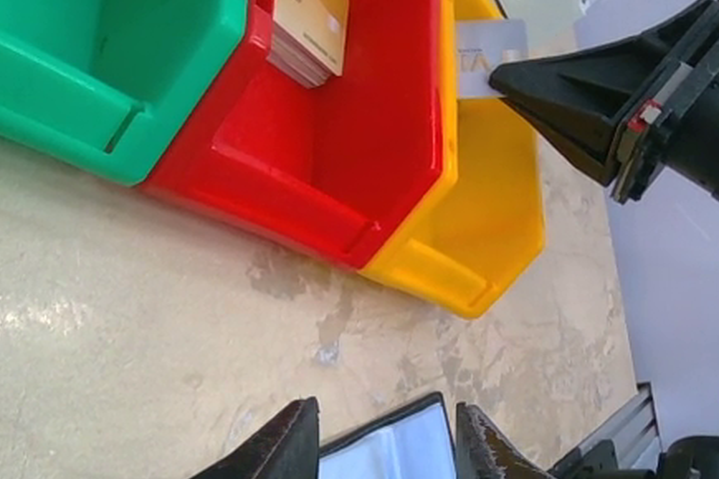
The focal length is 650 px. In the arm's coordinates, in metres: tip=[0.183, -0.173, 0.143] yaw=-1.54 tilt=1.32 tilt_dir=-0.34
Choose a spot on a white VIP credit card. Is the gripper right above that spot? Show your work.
White VIP credit card: at (488, 43)
Going straight down, the gripper lands at: (76, 438)
Offset right in the image ≈ 0.149 m
Offset up in the image ≈ 0.219 m
Image right, in the arm's axes = (cos(yaw), sin(yaw)) = (cos(-1.54), sin(-1.54)) = (0.031, -1.000)
Image up, in the arm's axes = (-sin(yaw), cos(yaw)) = (1.000, 0.031)
Move = offset right * image right + offset up * image up = 0.149 * (0.031, -1.000) + 0.219 * (1.000, 0.031) = (0.224, -0.142) m
Target = tip + move = (0.183, -0.173) + (0.224, -0.142) = (0.407, -0.315) m
Length of the move = sqrt(0.224^2 + (-0.142)^2) = 0.265 m
Lined up (within 0.02 m)? 0.265 >= 0.02, so no
